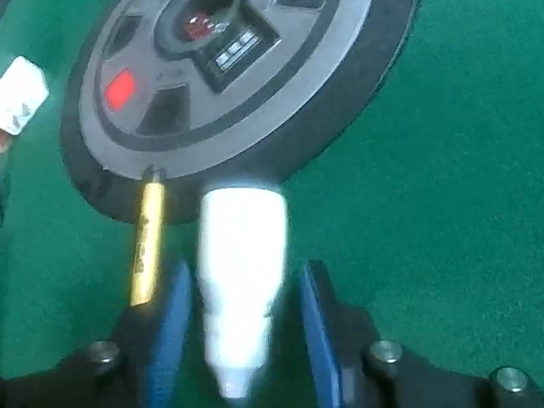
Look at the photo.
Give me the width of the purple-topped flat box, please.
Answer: No purple-topped flat box in view, so I can't say.
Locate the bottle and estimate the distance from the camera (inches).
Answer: column 242, row 279, 4.5 inches
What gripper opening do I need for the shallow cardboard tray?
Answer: No shallow cardboard tray in view, so I can't say.
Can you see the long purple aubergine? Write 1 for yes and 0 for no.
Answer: 0
